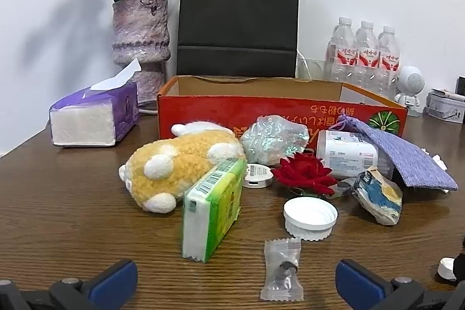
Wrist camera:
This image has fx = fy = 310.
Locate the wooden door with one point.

There isn't a wooden door in this view.

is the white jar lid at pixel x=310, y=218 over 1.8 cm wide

yes

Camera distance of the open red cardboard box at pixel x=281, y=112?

The camera depth at the open red cardboard box at pixel x=281, y=112 is 35.7 cm.

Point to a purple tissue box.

x=95, y=116

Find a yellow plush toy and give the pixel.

x=181, y=166

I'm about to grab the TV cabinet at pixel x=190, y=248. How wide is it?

This image doesn't seem to have a TV cabinet in it.

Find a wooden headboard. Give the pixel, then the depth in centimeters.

I can't see the wooden headboard here.

